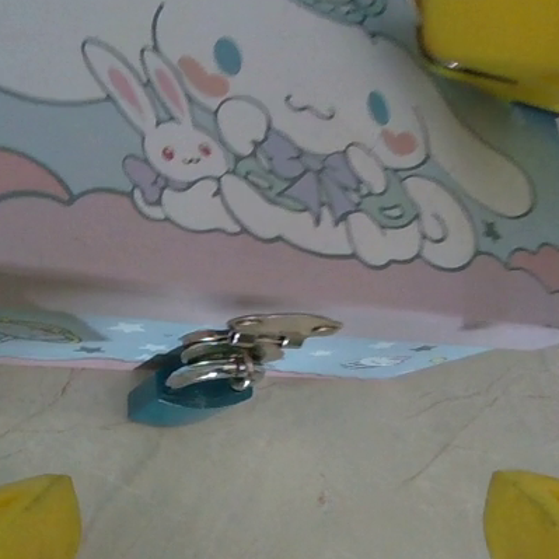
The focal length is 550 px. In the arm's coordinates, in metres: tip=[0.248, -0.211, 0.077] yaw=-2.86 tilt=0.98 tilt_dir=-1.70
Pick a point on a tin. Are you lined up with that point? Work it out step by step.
Tin: at (48, 224)
Spot straight below the gripper: (160, 513)
Gap right in the image ≈ -0.044 m
Gap up in the image ≈ 0.034 m
Image right, in the arm's axes = (cos(yaw), sin(yaw)) = (cos(-2.86), sin(-2.86)) = (-0.961, -0.278)
Image up, in the arm's axes = (-sin(yaw), cos(yaw)) = (0.278, -0.961)
Move = gap right × image right + gap up × image up = -0.044 × (-0.961, -0.278) + 0.034 × (0.278, -0.961) = (0.052, -0.020) m
Goal = tip + move = (0.248, -0.211) + (0.052, -0.020) = (0.300, -0.231) m
Distance to move = √(0.052² + (-0.020)²) = 0.056 m
Lined up (within 0.02 m)? 0.056 ≥ 0.02, so no
